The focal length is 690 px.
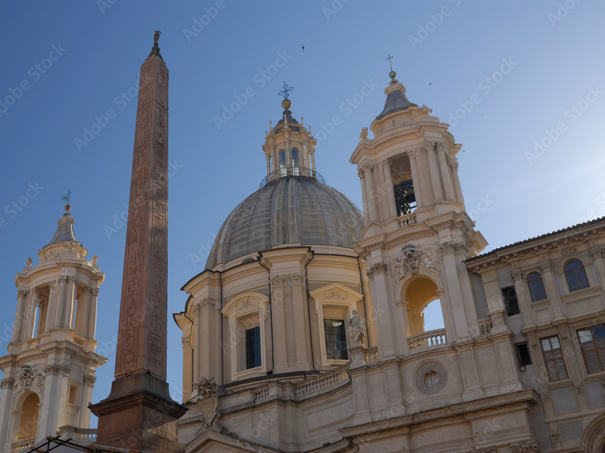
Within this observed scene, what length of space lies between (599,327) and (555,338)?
1512 mm

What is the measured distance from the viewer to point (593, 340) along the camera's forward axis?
23315mm

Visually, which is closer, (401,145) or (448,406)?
(448,406)

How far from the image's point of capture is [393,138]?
103 ft

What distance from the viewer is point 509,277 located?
26.0 meters

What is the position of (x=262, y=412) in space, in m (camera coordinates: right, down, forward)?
(-1.70, 7.98, 29.38)

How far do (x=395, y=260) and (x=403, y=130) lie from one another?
6.36 meters

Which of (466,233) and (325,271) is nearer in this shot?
(466,233)

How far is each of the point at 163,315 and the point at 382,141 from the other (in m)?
19.5

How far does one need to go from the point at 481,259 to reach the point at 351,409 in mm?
7947

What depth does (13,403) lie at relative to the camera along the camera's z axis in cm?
3592

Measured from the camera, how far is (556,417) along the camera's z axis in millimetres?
22730

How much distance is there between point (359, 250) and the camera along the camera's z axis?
29.8 m

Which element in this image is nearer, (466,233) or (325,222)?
(466,233)

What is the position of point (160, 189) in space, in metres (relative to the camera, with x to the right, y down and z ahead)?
(-3.34, -0.86, 16.06)

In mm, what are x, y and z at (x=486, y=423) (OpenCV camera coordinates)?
(6314, 6769, 23603)

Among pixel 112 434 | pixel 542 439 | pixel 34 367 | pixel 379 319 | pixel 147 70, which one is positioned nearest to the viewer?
pixel 112 434

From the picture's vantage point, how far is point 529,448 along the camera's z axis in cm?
2240

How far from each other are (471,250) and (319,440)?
400 inches

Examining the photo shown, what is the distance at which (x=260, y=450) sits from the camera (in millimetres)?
27118

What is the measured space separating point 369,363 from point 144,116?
14416mm

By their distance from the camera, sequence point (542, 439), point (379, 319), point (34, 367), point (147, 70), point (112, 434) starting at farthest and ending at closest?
point (34, 367) > point (379, 319) > point (542, 439) > point (147, 70) > point (112, 434)

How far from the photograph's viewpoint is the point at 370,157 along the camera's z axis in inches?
1260
